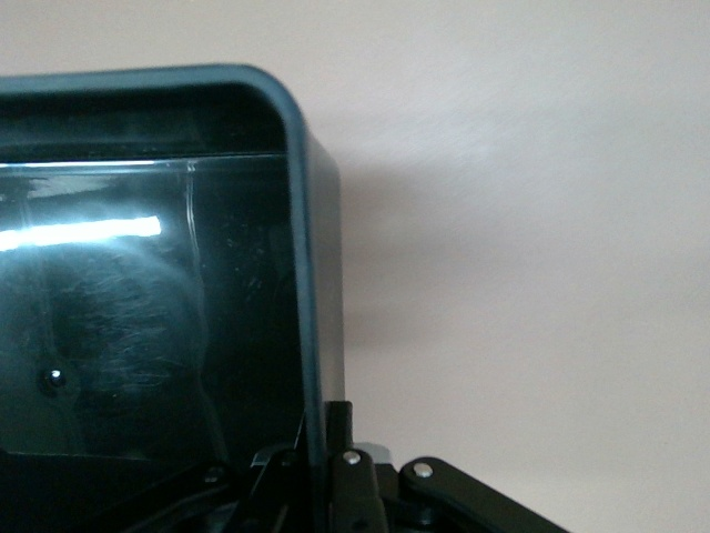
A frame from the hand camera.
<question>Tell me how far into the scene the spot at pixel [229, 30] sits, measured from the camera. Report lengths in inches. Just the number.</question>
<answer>10.5</answer>
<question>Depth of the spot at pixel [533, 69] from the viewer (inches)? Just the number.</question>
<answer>10.2</answer>
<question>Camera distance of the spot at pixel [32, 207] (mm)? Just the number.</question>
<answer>221</answer>
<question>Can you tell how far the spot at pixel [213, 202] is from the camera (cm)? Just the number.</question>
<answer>21.4</answer>
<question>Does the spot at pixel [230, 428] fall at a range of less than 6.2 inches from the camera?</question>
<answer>no</answer>
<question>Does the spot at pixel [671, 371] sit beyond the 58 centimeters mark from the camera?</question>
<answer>no</answer>
